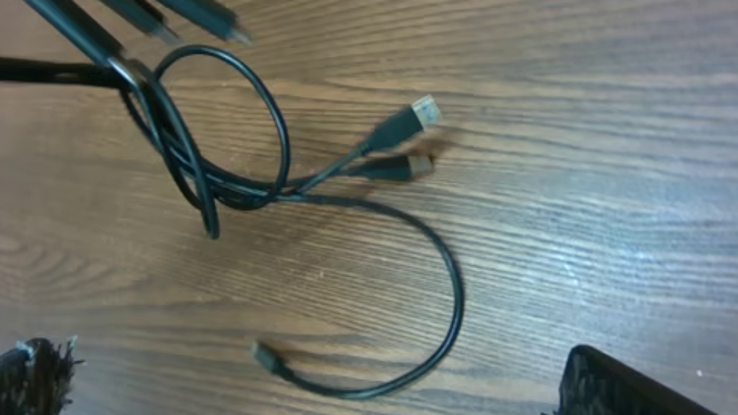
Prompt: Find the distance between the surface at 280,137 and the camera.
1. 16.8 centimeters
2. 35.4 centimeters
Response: 2

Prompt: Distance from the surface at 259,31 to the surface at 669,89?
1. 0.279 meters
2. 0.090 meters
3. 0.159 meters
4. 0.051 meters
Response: 1

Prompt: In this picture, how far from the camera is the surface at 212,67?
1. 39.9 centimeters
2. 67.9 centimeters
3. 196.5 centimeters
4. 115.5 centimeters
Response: 1

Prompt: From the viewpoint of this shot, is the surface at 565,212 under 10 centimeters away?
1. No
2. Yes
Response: 1

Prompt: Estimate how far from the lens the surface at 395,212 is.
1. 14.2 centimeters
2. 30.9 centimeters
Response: 2

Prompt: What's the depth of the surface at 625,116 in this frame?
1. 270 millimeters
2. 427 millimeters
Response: 1

